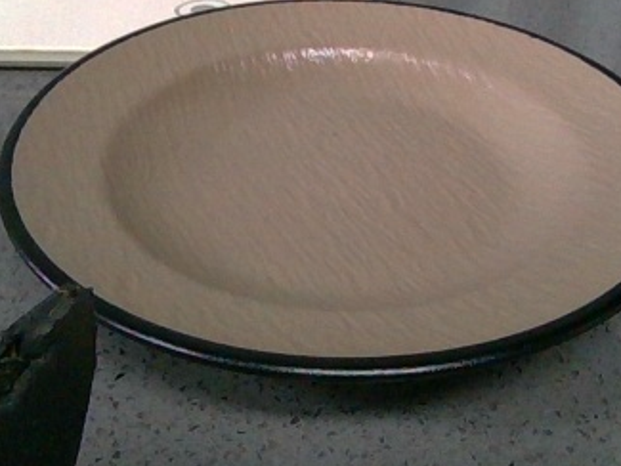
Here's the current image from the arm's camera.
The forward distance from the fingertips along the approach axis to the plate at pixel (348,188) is 16.2cm.
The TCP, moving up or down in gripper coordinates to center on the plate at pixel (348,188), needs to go 8.9cm down.
